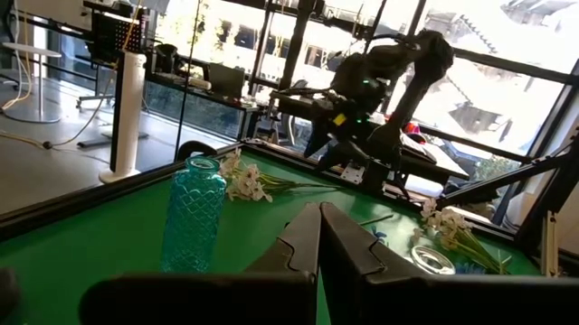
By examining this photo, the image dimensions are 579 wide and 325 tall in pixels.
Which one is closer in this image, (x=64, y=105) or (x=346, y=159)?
(x=346, y=159)

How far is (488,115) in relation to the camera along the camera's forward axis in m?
3.14

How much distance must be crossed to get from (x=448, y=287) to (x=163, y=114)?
4219 mm

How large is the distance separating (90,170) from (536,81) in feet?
13.86

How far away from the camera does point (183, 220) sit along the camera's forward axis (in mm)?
309

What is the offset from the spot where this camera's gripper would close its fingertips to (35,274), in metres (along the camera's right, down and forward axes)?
(-0.255, 0.086, 0.168)

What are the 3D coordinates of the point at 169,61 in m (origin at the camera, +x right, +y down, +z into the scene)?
(-1.057, -0.894, 2.510)

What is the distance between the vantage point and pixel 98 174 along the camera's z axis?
2.28 meters

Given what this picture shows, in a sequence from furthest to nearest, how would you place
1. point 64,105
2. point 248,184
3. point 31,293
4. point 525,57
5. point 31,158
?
point 64,105 > point 525,57 > point 31,158 > point 248,184 > point 31,293

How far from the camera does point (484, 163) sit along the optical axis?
3236mm

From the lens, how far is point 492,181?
0.66 meters

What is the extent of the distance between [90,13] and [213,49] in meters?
1.36

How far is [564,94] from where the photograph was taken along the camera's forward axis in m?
2.82

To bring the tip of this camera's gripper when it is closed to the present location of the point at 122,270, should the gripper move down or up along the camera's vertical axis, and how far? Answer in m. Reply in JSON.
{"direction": "down", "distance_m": 0.094}

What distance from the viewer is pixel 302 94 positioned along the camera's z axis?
1175 millimetres

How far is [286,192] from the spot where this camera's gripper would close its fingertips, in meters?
0.52

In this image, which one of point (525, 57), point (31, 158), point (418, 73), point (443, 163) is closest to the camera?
point (418, 73)

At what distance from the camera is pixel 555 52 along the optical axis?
9.166 ft

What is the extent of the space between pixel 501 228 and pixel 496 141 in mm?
2990

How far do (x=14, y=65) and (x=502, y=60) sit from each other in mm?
5708

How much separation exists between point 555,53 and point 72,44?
18.154 feet

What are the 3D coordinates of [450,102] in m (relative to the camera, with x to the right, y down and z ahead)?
(1.751, -0.701, 3.235)

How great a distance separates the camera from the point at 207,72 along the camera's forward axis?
8.428ft

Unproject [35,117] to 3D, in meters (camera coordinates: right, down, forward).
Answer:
(-2.608, -0.485, 2.947)

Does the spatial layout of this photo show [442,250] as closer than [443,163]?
Yes

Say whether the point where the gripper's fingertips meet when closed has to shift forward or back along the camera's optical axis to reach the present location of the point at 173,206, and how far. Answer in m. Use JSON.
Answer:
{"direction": "forward", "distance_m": 0.202}
